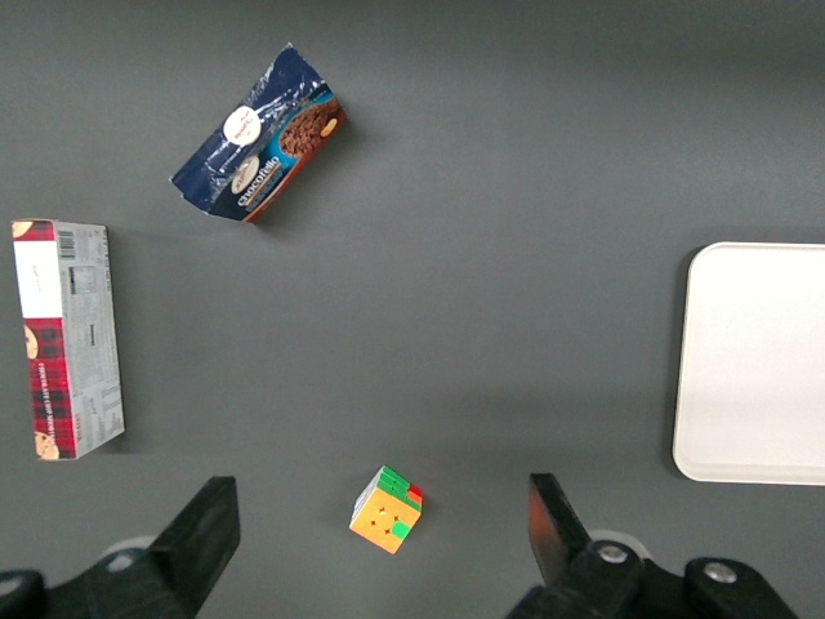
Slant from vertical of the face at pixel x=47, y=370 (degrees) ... 89
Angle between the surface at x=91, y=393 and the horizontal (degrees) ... 88
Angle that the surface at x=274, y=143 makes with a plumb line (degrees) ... 7
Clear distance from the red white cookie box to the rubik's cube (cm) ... 26.8
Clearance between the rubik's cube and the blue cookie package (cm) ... 29.3
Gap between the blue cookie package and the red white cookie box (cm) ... 12.5
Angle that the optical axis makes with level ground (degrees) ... 84
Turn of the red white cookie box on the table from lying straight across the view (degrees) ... 89
